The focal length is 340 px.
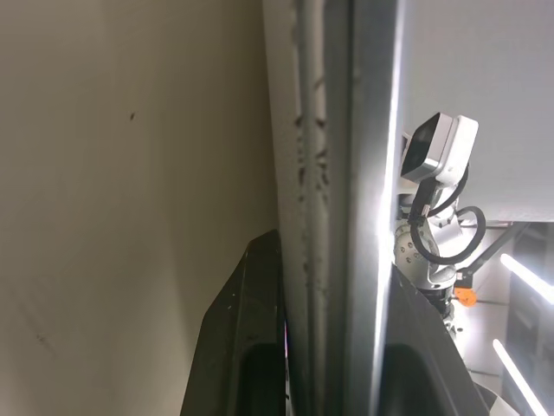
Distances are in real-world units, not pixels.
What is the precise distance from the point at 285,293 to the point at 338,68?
1.55 inches

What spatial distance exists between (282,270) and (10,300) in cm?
5.7

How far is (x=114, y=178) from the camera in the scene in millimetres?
87

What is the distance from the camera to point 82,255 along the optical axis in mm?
83

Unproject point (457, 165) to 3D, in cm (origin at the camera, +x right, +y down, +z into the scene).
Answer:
(12.0, -2.8, 22.4)

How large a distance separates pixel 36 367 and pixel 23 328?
10 mm

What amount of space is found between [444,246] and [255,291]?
0.288 m

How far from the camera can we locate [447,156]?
21.9 centimetres

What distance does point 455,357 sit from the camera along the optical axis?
61 millimetres

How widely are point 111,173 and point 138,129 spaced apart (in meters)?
0.014

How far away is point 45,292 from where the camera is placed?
0.076 meters

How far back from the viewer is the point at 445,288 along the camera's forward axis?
33.7 centimetres

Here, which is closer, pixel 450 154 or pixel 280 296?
pixel 280 296

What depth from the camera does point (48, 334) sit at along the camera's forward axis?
0.078m

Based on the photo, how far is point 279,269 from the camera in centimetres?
7.0

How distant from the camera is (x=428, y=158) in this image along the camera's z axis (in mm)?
218

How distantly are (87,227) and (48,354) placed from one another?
3.1 centimetres

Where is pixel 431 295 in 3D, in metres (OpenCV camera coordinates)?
(0.159, 0.090, 0.346)

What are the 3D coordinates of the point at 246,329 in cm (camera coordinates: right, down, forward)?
(-0.6, 2.2, 6.2)
